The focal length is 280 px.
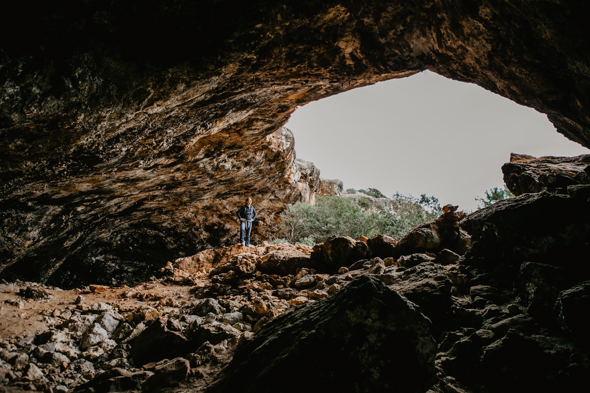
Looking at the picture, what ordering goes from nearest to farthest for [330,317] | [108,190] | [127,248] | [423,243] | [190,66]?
[330,317], [190,66], [423,243], [108,190], [127,248]

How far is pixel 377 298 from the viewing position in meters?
2.25

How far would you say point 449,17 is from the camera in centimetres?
403

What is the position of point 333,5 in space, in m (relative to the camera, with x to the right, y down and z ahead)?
(0.57, -2.85, 4.20)

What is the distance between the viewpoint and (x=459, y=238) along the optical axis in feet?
18.4

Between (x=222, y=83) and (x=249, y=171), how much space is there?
5.80 m

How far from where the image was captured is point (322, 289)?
185 inches

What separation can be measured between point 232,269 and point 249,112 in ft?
12.7

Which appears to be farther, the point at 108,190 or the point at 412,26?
the point at 108,190

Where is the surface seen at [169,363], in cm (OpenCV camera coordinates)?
(-118, 157, 264)

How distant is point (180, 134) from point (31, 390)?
16.8 ft

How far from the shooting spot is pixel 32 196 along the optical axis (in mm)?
6082

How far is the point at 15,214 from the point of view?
6.27 meters

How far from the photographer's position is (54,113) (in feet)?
13.1

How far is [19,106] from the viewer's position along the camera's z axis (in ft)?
12.0

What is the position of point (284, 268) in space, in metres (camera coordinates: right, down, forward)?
(-0.23, 1.58, 6.15)

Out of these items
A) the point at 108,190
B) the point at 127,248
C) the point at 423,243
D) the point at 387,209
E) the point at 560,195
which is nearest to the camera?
the point at 560,195

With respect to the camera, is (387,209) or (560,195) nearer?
(560,195)

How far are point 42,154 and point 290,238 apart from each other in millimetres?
9914

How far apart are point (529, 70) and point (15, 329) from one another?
24.8 ft

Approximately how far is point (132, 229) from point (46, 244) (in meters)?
3.38

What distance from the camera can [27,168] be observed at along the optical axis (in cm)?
508

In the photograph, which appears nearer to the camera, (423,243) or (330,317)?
(330,317)
